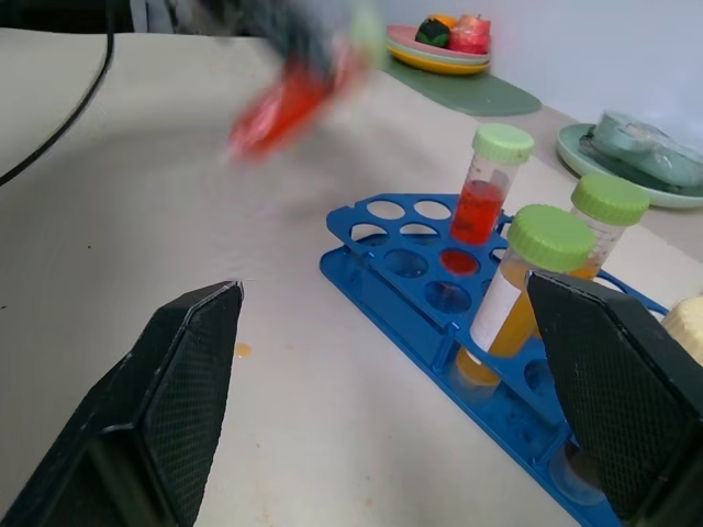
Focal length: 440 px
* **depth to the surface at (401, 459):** 22.1 cm
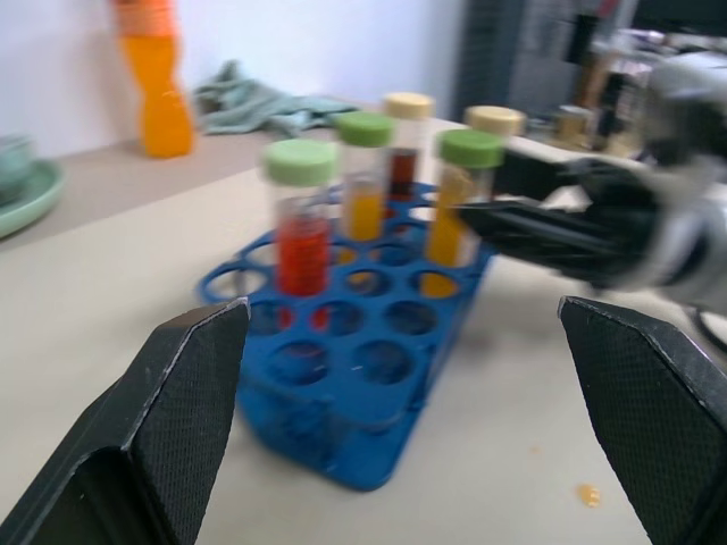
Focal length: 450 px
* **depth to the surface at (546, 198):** 29.5 cm
